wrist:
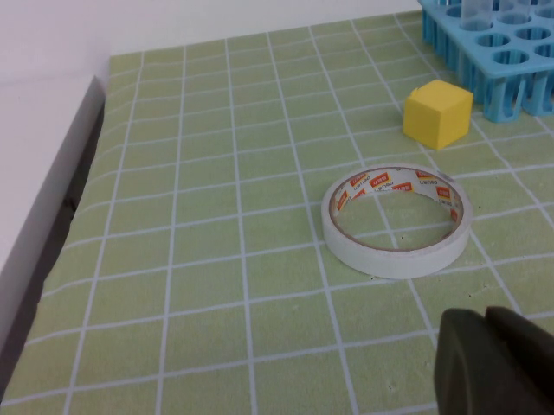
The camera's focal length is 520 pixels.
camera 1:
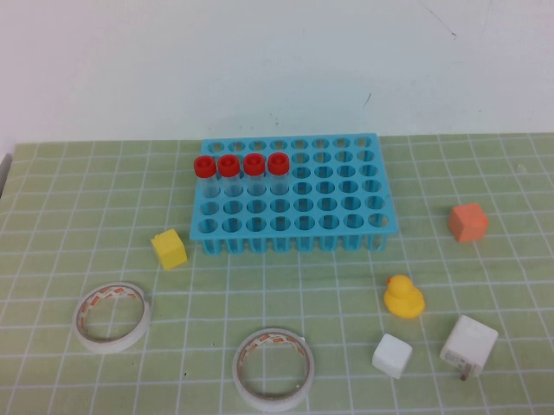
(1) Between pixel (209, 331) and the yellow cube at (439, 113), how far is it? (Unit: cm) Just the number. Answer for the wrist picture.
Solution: 23.7
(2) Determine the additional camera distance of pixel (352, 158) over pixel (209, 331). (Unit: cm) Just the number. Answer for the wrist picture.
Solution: 12.0
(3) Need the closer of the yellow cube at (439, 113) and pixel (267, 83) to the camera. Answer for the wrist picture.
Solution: yellow cube at (439, 113)
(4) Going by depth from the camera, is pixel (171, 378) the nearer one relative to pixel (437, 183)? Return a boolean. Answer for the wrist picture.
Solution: true
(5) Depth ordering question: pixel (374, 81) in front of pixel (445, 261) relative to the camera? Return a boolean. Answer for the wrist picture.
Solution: false
